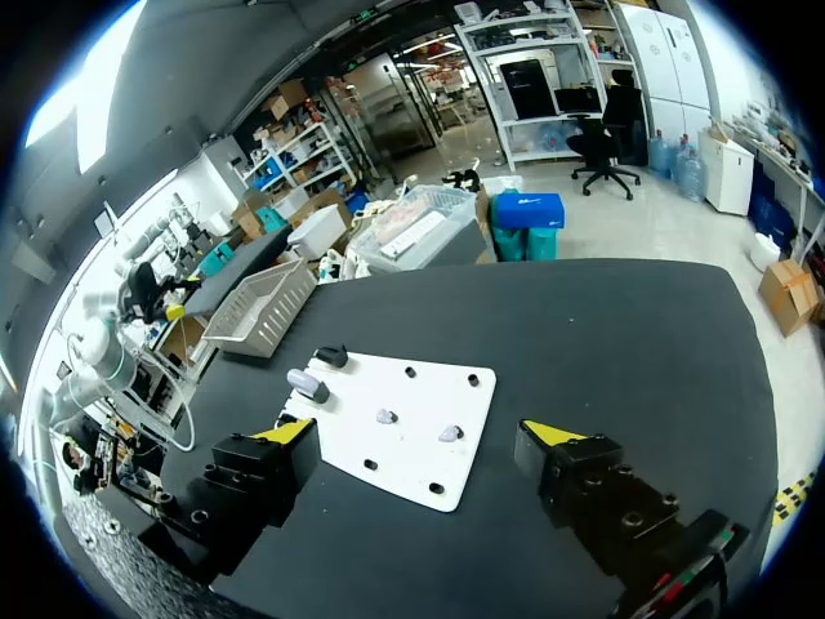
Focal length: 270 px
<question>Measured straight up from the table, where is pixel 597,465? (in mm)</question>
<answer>176 mm.</answer>
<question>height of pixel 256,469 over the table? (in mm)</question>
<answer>216 mm.</answer>
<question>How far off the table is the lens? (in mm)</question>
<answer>263 mm.</answer>
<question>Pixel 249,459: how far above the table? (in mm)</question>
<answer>219 mm.</answer>
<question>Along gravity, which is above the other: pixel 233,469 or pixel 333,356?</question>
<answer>Pixel 233,469.</answer>
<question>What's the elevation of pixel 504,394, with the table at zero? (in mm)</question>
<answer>0 mm.</answer>
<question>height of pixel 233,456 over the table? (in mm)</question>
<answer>221 mm.</answer>
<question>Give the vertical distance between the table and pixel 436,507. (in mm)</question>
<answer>0 mm.</answer>
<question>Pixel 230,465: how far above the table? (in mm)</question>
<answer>219 mm.</answer>
